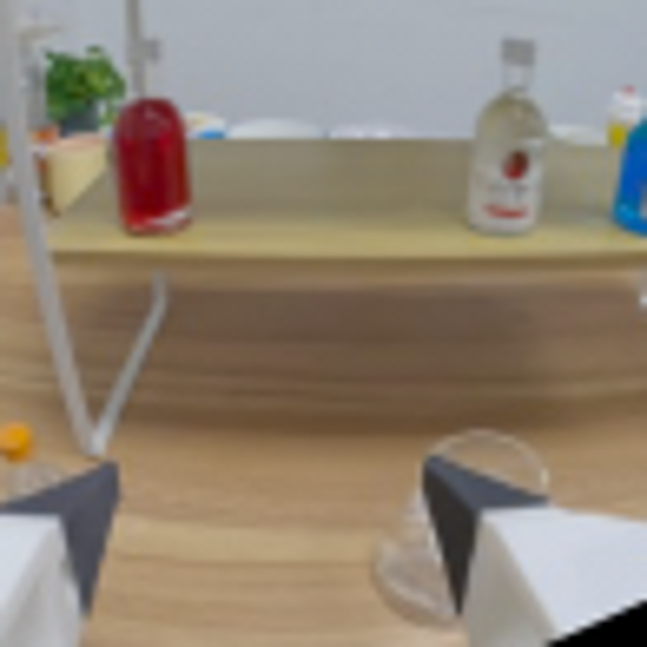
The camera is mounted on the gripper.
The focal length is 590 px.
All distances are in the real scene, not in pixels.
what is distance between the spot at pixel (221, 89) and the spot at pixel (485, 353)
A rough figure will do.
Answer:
It comes to 182 centimetres.
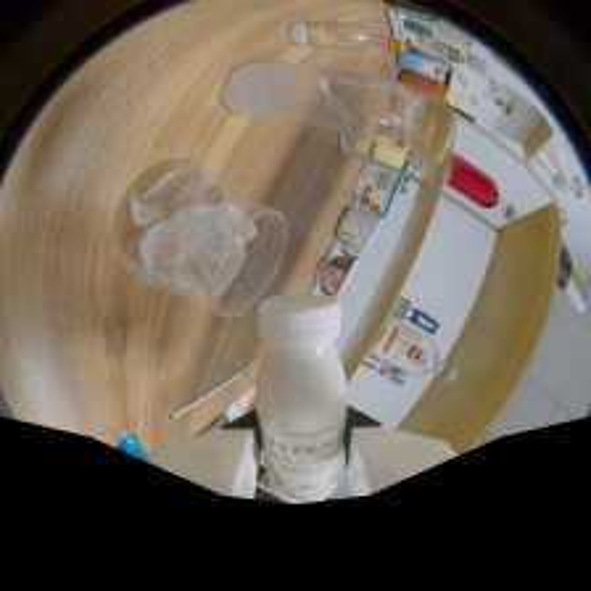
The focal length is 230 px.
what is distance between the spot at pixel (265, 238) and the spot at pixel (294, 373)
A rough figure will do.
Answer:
It comes to 8 centimetres.
